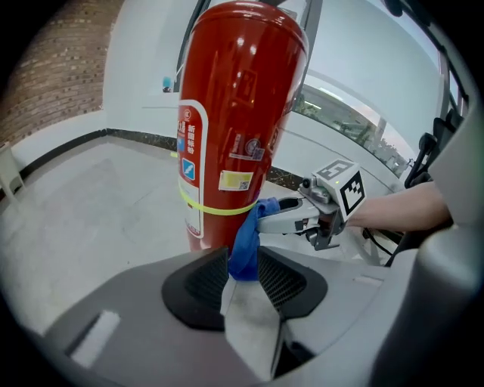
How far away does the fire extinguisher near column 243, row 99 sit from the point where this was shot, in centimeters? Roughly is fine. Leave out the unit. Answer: 7
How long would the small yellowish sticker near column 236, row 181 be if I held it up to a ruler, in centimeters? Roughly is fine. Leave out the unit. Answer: 3
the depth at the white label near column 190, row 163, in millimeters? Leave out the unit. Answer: 107
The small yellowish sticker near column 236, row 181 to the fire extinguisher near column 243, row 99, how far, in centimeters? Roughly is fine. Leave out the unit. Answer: 7
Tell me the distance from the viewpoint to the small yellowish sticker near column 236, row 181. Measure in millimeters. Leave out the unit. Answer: 115
